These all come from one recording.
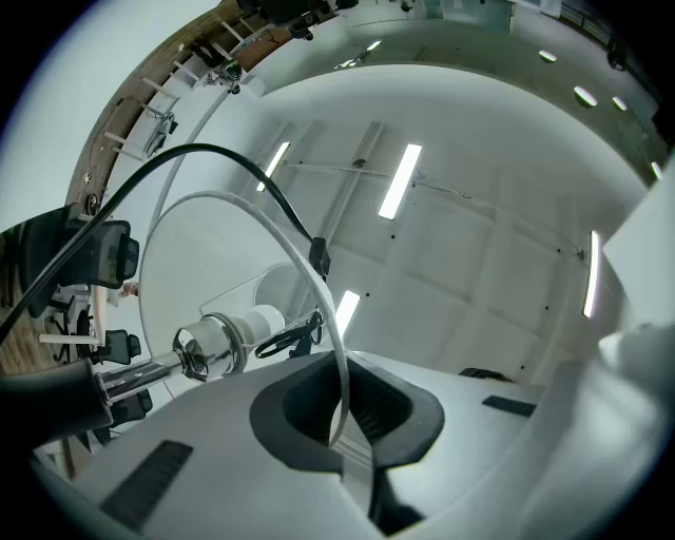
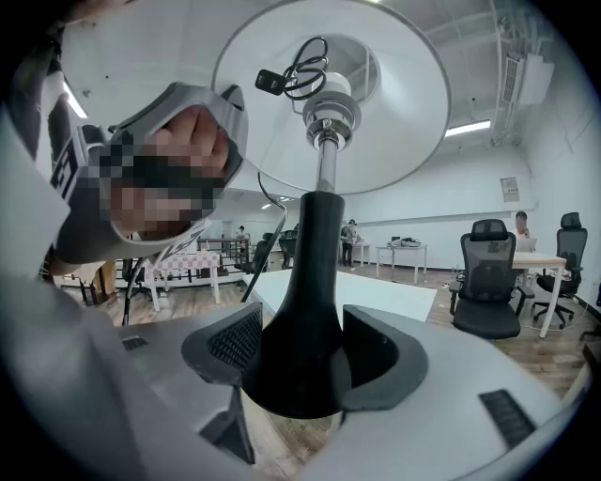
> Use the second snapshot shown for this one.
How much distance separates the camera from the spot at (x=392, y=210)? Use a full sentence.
The camera sees the spot at (x=392, y=210) at a depth of 3.84 m.
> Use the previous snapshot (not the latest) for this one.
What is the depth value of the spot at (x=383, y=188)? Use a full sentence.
The spot at (x=383, y=188) has a depth from the camera of 2.68 m.
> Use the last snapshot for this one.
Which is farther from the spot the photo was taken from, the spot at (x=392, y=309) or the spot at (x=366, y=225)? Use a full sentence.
Of the spot at (x=392, y=309) and the spot at (x=366, y=225), the one sitting further away is the spot at (x=366, y=225).
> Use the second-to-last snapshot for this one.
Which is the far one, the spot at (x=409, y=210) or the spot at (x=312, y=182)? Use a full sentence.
Depth comparison of the spot at (x=409, y=210) and the spot at (x=312, y=182): the farther is the spot at (x=312, y=182).
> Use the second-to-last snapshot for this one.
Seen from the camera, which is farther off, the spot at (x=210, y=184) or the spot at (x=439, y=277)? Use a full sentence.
Of the spot at (x=210, y=184) and the spot at (x=439, y=277), the more remote from the camera is the spot at (x=210, y=184).
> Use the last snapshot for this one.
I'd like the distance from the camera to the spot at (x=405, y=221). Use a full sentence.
Relative to the camera, the spot at (x=405, y=221) sits at a depth of 3.59 m.
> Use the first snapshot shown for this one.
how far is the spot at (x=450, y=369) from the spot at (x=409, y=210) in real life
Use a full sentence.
The distance from the spot at (x=409, y=210) to the spot at (x=450, y=369) is 2.80 m.
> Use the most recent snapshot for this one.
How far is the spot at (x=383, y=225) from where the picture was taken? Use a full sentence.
From where the picture was taken, the spot at (x=383, y=225) is about 4.08 m away.
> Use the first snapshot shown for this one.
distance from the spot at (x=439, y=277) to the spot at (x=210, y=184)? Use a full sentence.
The direct distance between the spot at (x=439, y=277) and the spot at (x=210, y=184) works out to 5.25 m.
